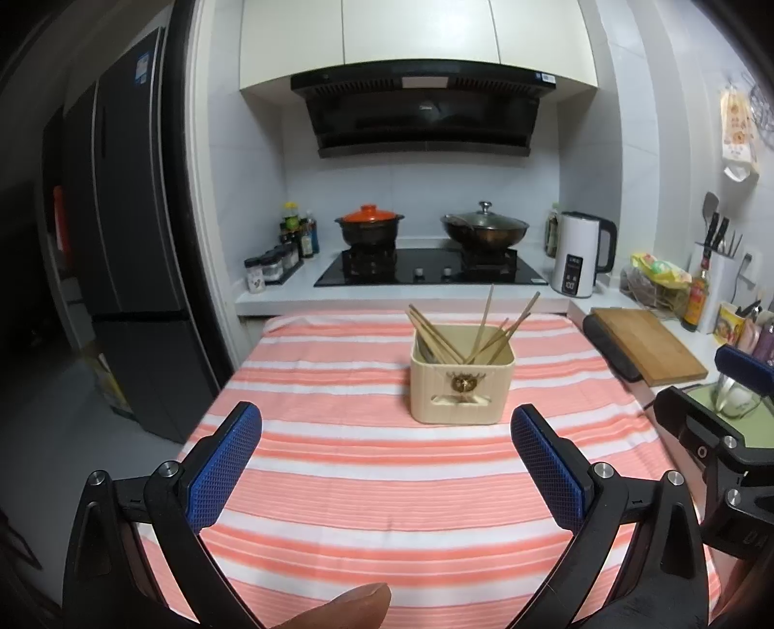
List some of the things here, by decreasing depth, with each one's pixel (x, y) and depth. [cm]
1. sauce bottle: [291, 222], 116.5 cm
2. spice jar: [291, 250], 109.4 cm
3. black gas stove: [354, 266], 102.0 cm
4. black pot with orange lid: [370, 225], 96.7 cm
5. spice jar: [271, 263], 94.4 cm
6. spice jar: [255, 282], 89.6 cm
7. black range hood: [421, 105], 89.1 cm
8. white electric kettle: [576, 267], 72.1 cm
9. wooden chopstick: [428, 335], 51.9 cm
10. beige plastic basket: [443, 394], 44.6 cm

